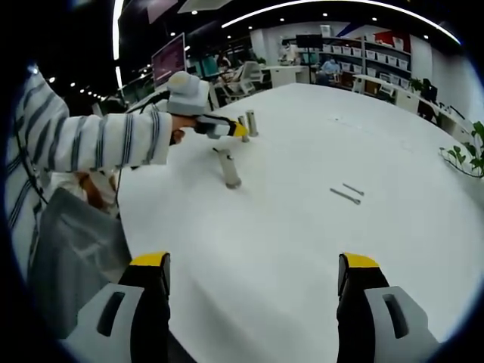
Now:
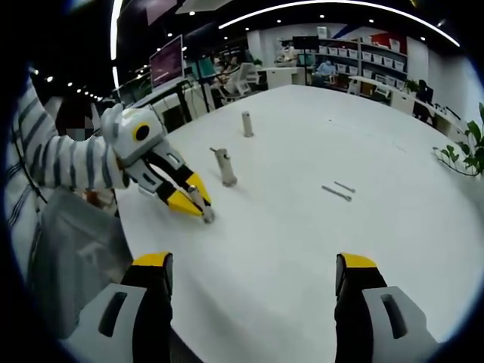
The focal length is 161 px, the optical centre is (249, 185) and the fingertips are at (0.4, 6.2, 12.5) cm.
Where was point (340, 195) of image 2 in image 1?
[349, 198]
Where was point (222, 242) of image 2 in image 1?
[224, 242]
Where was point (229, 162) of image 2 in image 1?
[233, 164]
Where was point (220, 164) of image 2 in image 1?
[223, 165]
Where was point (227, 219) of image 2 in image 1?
[229, 220]
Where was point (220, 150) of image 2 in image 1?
[223, 150]
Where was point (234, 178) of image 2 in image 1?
[238, 179]
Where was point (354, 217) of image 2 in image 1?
[362, 221]
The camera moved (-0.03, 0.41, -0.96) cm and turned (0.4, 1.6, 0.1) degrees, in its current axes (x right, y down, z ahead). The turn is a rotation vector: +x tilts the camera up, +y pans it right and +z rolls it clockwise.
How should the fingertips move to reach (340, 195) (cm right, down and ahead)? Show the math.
Match in image 1: (349, 198)
Lens distortion: too large to triangulate
Estimated depth ≈ 22.2 cm
Right of the camera ≈ 14.2 cm
Down from the camera ≈ 1.6 cm
From the fingertips = (right, down, depth) − fingertips = (14.2, 1.6, 22.2) − (0.4, 6.2, 12.5) = (13.8, -4.6, 9.7) cm
Between the fingers? no
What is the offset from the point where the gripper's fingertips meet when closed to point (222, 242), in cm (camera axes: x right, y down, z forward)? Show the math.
Match in image 1: (224, 242)
Lens distortion: small
Corrected for the turn = (224, 242) rotated by (-0.4, -1.6, -0.1) degrees = (219, 244)
Disparity in x = 219 − 222 = -3 px, too small to triangulate
Estimated depth ≈ 19.9 cm
Right of the camera ≈ -3.5 cm
Down from the camera ≈ 7.5 cm
From the fingertips = (right, down, depth) − fingertips = (-3.5, 7.5, 19.9) − (0.4, 6.2, 12.5) = (-3.9, 1.3, 7.4) cm
Between the fingers? no
